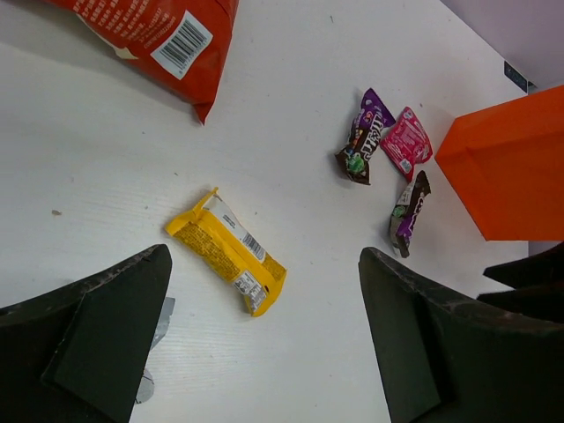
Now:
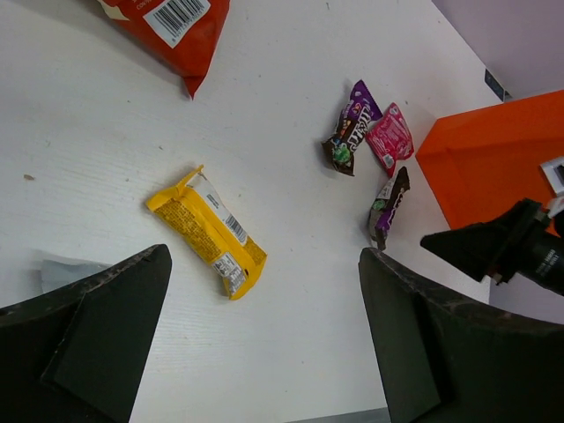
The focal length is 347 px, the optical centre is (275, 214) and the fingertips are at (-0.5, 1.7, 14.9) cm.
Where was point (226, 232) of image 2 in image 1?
[243, 250]
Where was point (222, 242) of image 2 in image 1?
[240, 261]
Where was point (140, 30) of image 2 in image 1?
[149, 66]
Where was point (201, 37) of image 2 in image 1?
[206, 66]
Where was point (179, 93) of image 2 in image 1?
[190, 120]
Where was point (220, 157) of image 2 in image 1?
[234, 177]
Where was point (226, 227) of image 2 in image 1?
[243, 246]
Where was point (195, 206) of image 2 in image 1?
[211, 228]
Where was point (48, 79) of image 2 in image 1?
[68, 120]
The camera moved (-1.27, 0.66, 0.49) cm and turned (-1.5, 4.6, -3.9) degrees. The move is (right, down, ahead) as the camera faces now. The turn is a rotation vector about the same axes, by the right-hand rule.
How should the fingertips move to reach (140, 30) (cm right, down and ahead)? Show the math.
Same point in image 1: (149, 66)
Lens distortion: small
Corrected for the turn = (149, 66) rotated by (1.5, -4.6, 3.9) degrees = (126, 40)
Disparity in x = 126 − 140 = -14 px
Pixels from centre = 126 − 275 = -149 px
Depth = (focal length × move right − pixels from centre × move ahead) / disparity = (347 × (-1.27) − (-149) × 0.49) / (-14) = (-440.69 − (-73.01)) / (-14) = -367.68 / (-14) = 26.3 cm
Right of the camera ≈ -10.3 cm
Down from the camera ≈ -14.2 cm
From the fingertips = (right, down, depth) − fingertips = (-10.3, -14.2, 26.3) − (-0.5, 1.7, 14.9) = (-9.8, -15.9, 11.4) cm
Is that point where the fingertips would close? no
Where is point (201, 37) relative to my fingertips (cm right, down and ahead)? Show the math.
Same point in image 1: (206, 66)
Lens distortion: small, but the point shifts too little to triangulate reliably
Depth by eye ≈ 29.0 cm
Right of the camera ≈ -6.2 cm
Down from the camera ≈ -15.0 cm
From the fingertips = (right, down, depth) − fingertips = (-6.2, -15.0, 29.0) − (-0.5, 1.7, 14.9) = (-5.7, -16.7, 14.1) cm
Is that point where the fingertips would close? no
